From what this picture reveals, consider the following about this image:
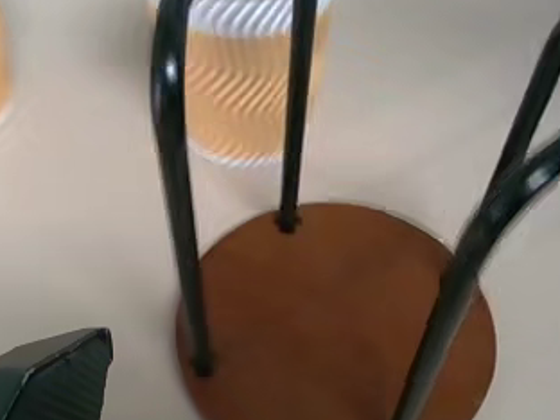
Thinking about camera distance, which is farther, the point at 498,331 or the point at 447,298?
the point at 498,331

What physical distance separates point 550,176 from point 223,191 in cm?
17.2

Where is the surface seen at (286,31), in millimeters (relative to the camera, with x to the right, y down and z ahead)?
(2, -57, 235)

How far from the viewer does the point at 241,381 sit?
22.4cm

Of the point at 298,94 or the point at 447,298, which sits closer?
the point at 447,298

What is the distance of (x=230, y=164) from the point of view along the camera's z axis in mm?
290

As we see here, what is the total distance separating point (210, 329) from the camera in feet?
0.775

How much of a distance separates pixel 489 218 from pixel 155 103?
0.066m

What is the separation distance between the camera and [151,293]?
0.251 metres

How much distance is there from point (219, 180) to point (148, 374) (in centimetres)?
8.8

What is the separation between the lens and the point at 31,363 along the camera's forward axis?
0.253 feet

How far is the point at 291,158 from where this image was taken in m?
0.236

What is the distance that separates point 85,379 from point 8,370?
0.017 m

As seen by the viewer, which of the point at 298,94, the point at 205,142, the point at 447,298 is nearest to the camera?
the point at 447,298

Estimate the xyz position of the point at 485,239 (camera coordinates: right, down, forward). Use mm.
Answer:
(37, 6, 130)

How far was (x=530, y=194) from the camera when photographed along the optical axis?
12.5 centimetres

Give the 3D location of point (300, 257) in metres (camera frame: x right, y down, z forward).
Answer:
(0.007, 0.017, 0.255)

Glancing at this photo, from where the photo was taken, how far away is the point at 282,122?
0.270 metres

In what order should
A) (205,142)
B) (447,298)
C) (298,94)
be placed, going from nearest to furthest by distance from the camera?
1. (447,298)
2. (298,94)
3. (205,142)

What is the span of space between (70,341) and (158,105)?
62 millimetres

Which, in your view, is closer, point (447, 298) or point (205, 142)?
point (447, 298)

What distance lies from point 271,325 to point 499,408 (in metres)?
0.079

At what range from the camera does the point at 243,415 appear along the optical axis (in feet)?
0.709
